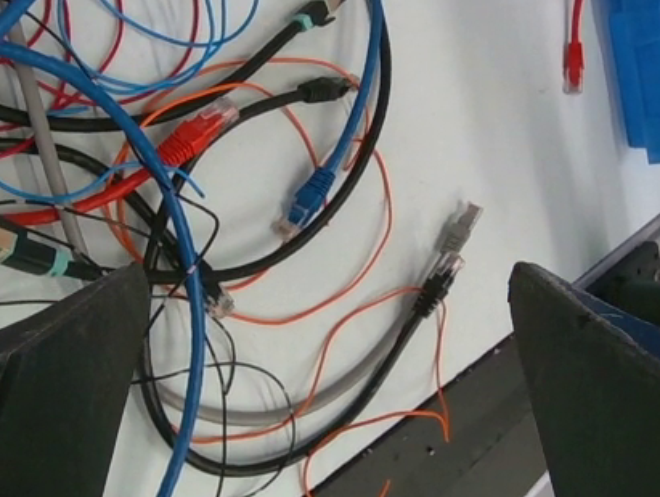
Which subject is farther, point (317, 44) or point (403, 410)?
point (403, 410)

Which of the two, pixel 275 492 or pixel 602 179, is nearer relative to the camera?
pixel 275 492

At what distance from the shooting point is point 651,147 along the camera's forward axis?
1.860 feet

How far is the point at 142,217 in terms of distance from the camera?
0.283m

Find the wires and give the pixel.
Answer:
(373,258)

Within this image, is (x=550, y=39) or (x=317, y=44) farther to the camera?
(x=550, y=39)

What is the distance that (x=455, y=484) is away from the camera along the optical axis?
43.3 cm

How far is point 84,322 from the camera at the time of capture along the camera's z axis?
11.4cm

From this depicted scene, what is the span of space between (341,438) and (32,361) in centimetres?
29.5

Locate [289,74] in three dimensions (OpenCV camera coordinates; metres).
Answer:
(-0.022, -0.094, 0.334)

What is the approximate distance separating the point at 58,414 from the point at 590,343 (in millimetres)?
88

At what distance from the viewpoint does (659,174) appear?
25.28 inches

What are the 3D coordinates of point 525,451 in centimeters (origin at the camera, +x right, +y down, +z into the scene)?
(14.9, 15.3, 48.6)

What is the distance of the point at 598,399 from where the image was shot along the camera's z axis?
10.2cm

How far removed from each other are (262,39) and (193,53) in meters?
0.042

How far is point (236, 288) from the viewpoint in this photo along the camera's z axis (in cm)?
32.0

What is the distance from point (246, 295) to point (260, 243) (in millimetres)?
27

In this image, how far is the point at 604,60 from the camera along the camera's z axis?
0.560 m
